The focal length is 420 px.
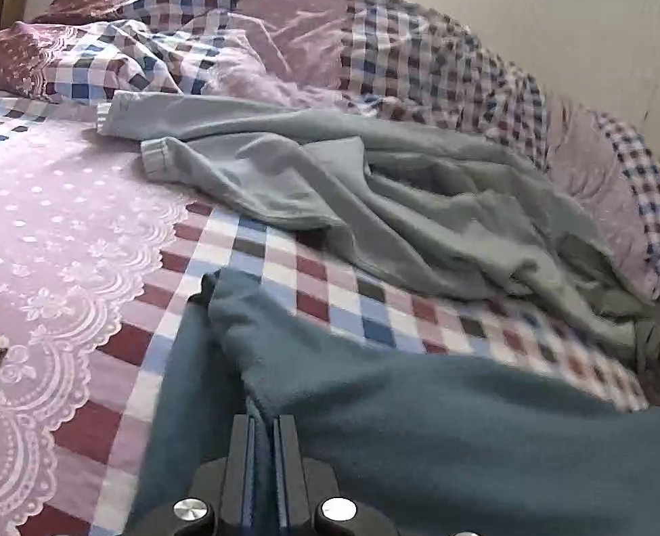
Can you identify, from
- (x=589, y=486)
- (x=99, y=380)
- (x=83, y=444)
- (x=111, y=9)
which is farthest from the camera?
(x=111, y=9)

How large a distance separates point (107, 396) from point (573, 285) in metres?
0.693

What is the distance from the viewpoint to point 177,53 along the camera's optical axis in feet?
1.758

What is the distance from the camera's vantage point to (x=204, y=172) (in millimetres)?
368

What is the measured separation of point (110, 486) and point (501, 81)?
106.1cm

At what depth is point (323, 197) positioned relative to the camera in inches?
15.59

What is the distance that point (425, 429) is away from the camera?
16.6 cm

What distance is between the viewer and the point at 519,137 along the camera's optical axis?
0.881m

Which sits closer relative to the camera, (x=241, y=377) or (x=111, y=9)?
(x=241, y=377)

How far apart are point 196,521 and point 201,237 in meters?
0.263

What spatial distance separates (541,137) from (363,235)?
80.6cm

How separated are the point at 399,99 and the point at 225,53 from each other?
1.032 feet

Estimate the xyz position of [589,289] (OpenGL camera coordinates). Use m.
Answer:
(0.449, -0.020, -0.615)

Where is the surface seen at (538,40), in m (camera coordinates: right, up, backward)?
(0.752, 0.797, -1.162)

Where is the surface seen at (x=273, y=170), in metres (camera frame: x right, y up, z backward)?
(-0.056, 0.101, -0.421)

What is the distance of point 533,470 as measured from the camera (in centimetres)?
17.4

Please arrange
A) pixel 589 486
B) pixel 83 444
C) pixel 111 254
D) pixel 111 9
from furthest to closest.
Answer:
pixel 111 9 → pixel 111 254 → pixel 589 486 → pixel 83 444

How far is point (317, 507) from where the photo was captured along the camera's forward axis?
0.239 feet

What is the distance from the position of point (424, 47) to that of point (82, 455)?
2.906 feet

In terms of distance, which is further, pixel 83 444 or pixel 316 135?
pixel 316 135

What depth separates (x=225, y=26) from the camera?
65.7cm

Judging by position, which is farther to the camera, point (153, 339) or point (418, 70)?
point (418, 70)

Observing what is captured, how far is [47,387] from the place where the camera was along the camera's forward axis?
0.133 metres
